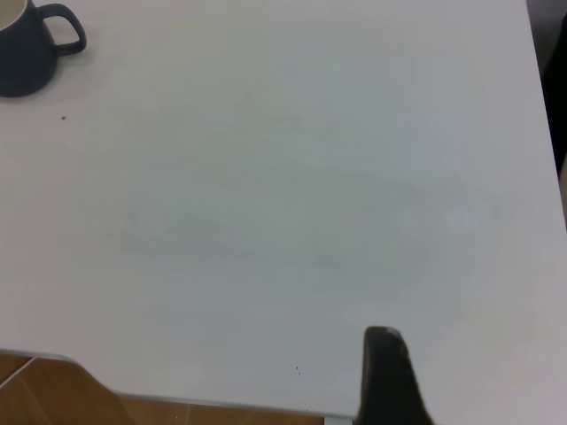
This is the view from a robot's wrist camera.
- What's the distance from my viewpoint to the spot at pixel (550, 198) in inches? Leave out the unit.
= 21.7
- How far is the spot at pixel (526, 229) from where the picture was taken in inches? Leave out the unit.
= 21.0
- From where this photo was taken, how far away is the spot at pixel (283, 250) in inches? Leave out the unit.
= 20.4
- The spot at pixel (132, 103) is how far from the camera in inches? Leave out the unit.
= 23.4
- i need the depth for the spot at pixel (188, 395)
Use inches. Leave out the unit.
= 18.0
